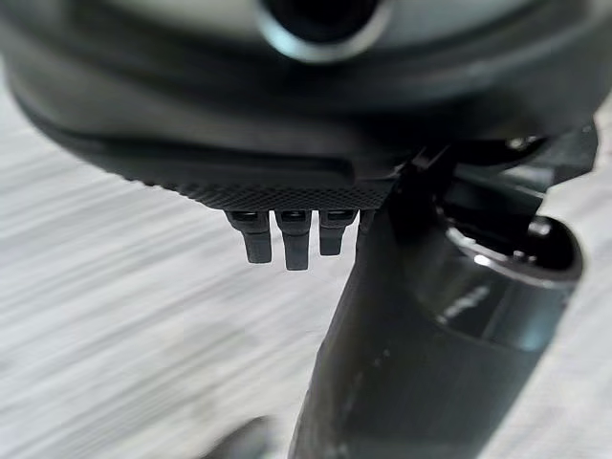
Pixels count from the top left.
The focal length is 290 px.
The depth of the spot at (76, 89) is 5.0 cm.
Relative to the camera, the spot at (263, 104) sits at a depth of 5.0 cm.
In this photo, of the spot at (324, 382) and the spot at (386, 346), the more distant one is the spot at (324, 382).
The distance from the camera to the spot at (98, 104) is 5.2 cm.
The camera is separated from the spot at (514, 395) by 6.1 cm.
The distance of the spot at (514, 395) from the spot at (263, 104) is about 7.6 cm.
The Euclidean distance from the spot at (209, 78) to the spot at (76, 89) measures 2.4 cm.
